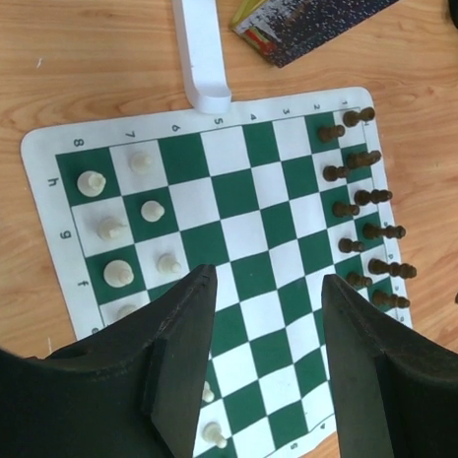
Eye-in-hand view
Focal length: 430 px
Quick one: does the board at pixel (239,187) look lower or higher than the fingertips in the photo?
higher
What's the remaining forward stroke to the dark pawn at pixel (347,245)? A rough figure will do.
~179 millimeters
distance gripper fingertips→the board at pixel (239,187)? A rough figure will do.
~227 millimeters
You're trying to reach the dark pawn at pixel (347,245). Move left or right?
right
